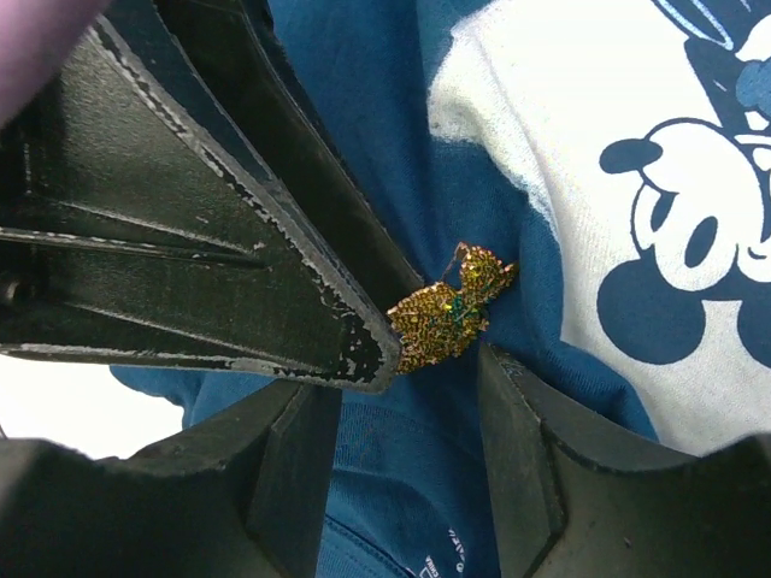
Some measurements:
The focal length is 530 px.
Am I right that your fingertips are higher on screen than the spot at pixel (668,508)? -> Yes.
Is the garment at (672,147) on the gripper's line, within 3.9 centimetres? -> no
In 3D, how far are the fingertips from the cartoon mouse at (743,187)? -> Approximately 9.8 centimetres.
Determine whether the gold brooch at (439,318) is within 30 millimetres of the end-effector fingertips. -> yes
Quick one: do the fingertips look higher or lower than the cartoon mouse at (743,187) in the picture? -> The fingertips are lower in the picture.
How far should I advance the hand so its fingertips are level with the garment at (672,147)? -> About 3.6 centimetres, forward only.
